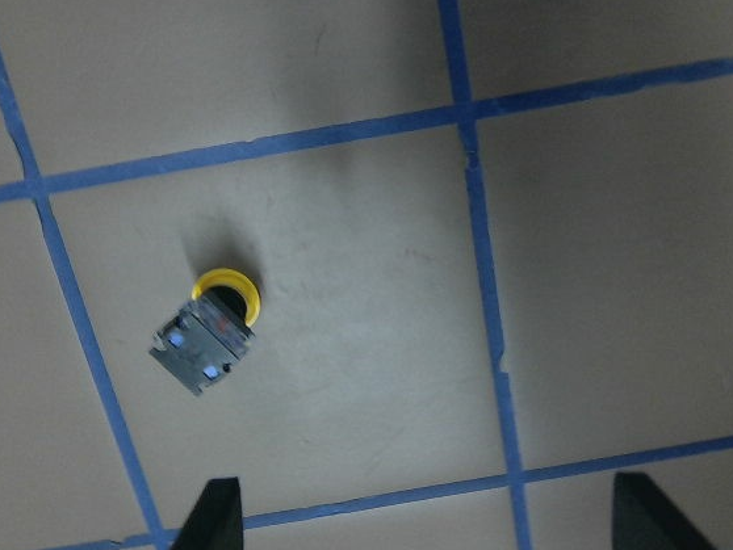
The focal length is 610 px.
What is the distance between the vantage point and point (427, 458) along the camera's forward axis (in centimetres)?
36.1

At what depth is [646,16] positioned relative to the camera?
294 millimetres

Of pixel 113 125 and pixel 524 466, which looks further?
pixel 524 466

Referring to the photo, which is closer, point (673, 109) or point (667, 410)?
point (673, 109)

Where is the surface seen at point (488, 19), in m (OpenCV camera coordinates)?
(0.059, -0.124, 0.292)

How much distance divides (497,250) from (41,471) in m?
0.29

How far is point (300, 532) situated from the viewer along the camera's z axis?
37.3 cm

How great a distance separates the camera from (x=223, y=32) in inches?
11.46

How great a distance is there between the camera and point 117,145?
30.5 centimetres

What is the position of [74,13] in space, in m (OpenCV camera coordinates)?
(-0.138, -0.123, 0.287)

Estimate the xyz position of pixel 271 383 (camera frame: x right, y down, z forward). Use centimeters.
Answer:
(-5.4, 6.1, 34.5)

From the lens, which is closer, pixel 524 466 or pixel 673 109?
pixel 673 109

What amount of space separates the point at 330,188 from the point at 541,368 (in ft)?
0.52

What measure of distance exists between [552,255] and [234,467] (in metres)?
0.22

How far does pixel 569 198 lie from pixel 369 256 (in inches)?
4.31

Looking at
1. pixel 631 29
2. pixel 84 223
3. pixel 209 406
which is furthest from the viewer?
pixel 209 406

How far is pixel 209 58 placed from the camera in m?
0.29

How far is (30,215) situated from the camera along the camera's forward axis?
314mm

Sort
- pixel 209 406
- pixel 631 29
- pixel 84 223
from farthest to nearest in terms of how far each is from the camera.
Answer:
1. pixel 209 406
2. pixel 84 223
3. pixel 631 29

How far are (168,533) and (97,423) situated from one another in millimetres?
83

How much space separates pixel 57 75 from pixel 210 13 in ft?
0.26

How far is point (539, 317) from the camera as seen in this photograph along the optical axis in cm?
33.8

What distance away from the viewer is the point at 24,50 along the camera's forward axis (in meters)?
0.29
